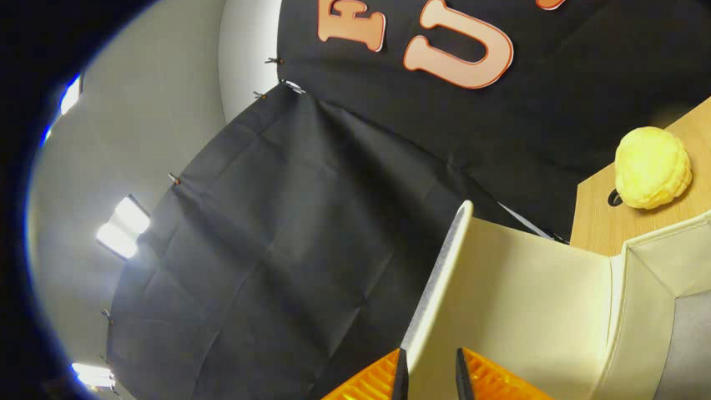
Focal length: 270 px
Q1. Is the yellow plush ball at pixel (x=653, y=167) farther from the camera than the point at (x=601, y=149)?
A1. No

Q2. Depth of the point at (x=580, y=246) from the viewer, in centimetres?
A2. Approx. 44.5 cm

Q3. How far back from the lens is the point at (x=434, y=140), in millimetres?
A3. Approx. 970 mm

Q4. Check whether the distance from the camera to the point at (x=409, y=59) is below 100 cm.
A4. Yes

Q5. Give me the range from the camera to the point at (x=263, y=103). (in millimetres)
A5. Approx. 1333 mm

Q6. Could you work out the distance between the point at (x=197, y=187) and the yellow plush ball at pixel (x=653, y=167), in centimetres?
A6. Approx. 144.6 cm

